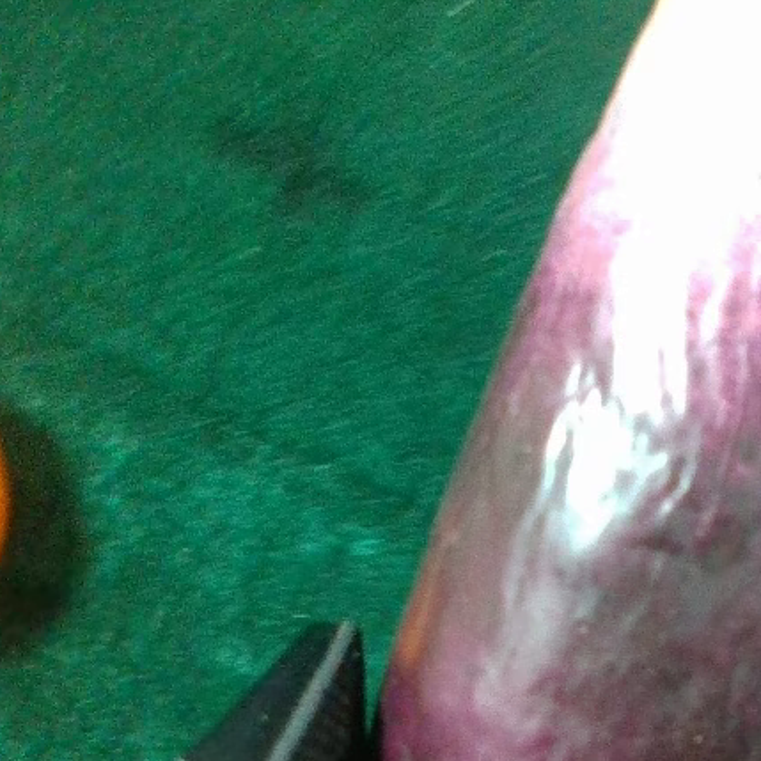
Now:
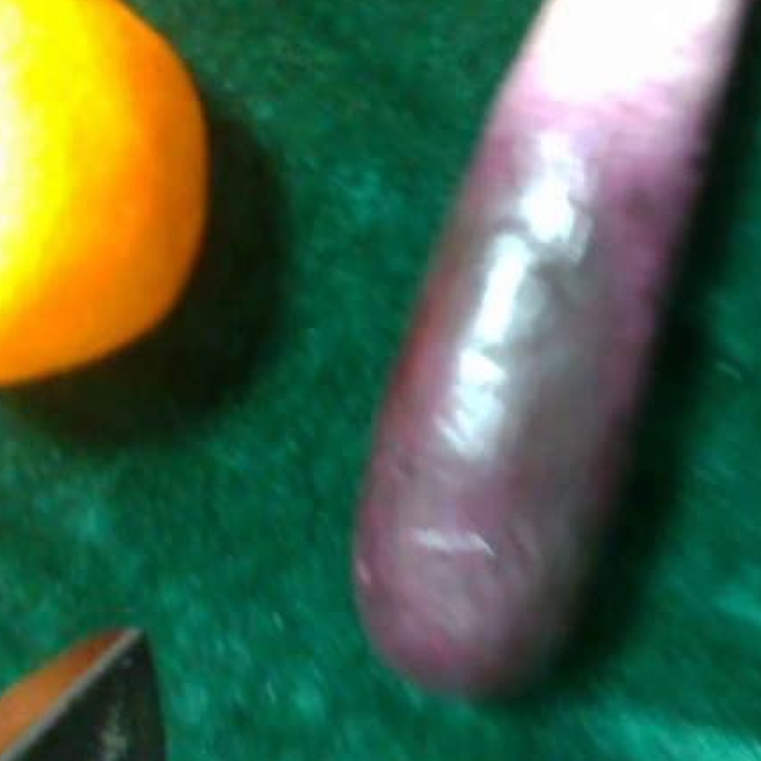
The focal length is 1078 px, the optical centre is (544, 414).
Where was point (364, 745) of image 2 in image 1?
out of view
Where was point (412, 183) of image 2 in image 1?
[149, 422]
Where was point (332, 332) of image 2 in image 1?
[120, 543]
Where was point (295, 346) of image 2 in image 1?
[96, 561]
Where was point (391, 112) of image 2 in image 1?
[123, 377]
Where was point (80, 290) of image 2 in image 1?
out of view
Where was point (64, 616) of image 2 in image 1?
out of view
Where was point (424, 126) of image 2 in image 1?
[148, 381]
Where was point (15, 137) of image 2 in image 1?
out of view
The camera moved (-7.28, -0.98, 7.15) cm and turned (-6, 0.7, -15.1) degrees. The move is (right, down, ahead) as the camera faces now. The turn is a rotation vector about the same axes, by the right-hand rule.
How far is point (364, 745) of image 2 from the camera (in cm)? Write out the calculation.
In image 1: out of view, so can't triangulate
Estimated depth ≈ 20.6 cm
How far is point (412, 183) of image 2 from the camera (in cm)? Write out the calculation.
In image 1: (149, 422)
Lens distortion: small
Without the rotation = (149, 422) rotated by (6, -0.7, 15.1) degrees = (157, 203)
Shift in x = 157 − 412 = -255 px
Pixels from centre = 157 − 544 = -387 px
Depth = (focal length × move right − pixels from centre × move ahead) ÷ shift = (1078 × (-7.28) − (-387) × 7.15) ÷ (-255) = (-7847.84 − (-2767.05)) ÷ (-255) = -5080.79 ÷ (-255) = 19.9 cm
